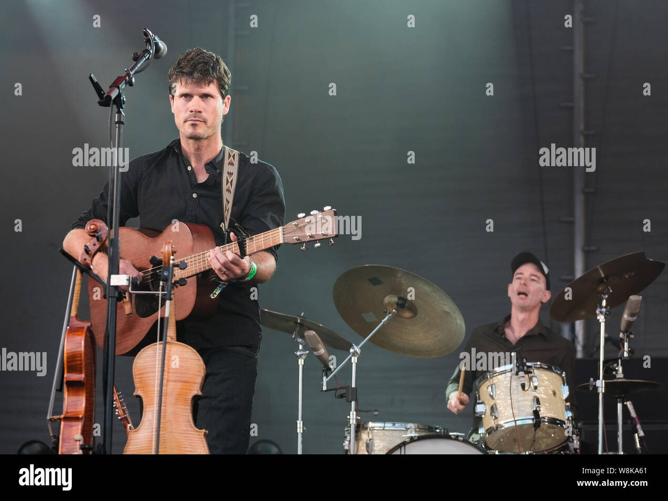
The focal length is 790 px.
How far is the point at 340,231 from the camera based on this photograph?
23.3 ft

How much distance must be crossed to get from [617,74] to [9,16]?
5.42 metres

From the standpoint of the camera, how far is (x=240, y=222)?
4.44 metres

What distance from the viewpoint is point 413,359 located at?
23.4 ft

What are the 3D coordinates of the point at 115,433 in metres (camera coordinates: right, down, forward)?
(-1.85, 1.54, 6.67)

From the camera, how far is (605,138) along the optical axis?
280 inches

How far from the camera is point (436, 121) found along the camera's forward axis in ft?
23.9

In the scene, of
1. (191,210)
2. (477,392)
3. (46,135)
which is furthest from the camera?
(46,135)

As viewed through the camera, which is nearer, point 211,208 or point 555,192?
point 211,208

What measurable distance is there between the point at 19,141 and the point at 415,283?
3.81m

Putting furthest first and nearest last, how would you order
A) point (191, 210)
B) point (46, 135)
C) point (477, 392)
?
point (46, 135), point (477, 392), point (191, 210)

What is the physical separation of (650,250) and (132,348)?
4.81 metres

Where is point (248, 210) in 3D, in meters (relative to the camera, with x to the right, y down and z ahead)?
(-0.48, -0.22, 4.42)

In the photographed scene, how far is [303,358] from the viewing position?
19.4 feet

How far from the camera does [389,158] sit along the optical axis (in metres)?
7.29

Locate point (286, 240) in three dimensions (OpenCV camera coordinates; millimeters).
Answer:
(-251, -51, 4160)

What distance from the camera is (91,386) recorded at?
12.5 feet

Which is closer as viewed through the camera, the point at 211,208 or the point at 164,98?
the point at 211,208

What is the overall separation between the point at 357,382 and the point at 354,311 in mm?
1472

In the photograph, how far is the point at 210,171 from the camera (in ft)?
14.7

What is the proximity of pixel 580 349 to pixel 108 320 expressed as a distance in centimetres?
479

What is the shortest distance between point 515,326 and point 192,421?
3.70 m

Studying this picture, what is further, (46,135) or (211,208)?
(46,135)
